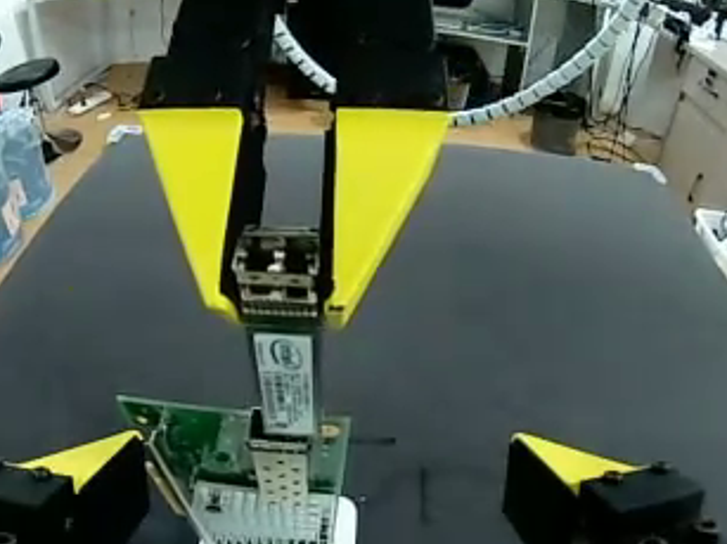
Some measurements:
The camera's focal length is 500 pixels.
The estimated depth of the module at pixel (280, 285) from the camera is 0.096m.
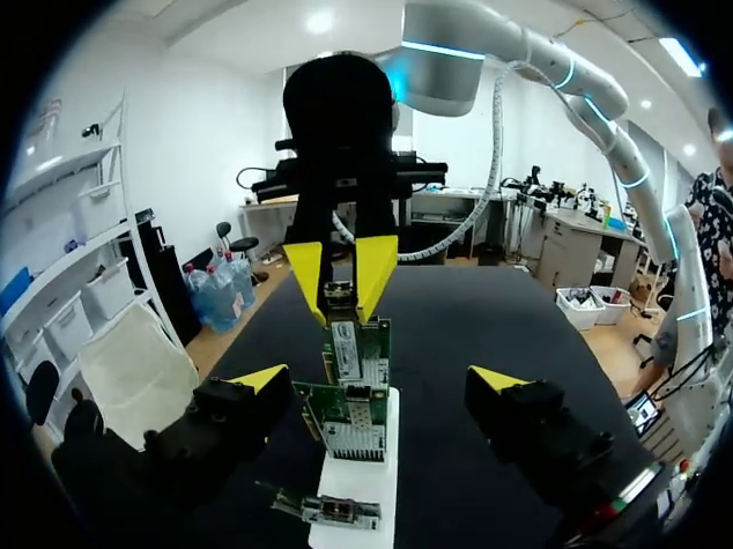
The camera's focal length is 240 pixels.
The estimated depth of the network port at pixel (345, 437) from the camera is 0.167m.
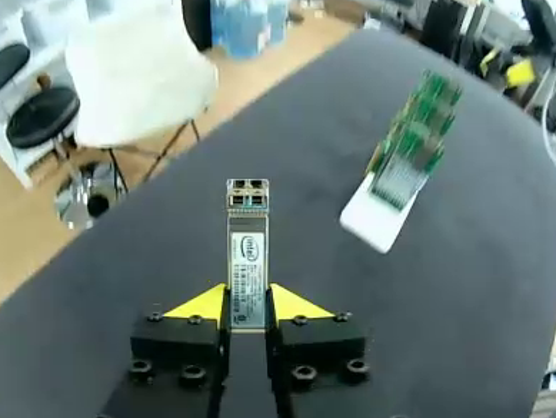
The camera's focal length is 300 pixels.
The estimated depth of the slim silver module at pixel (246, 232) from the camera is 0.118m.
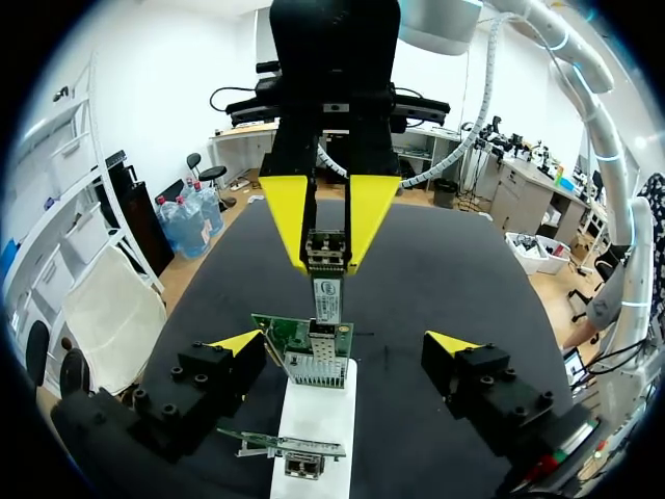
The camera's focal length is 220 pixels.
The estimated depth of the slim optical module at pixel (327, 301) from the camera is 0.111m.
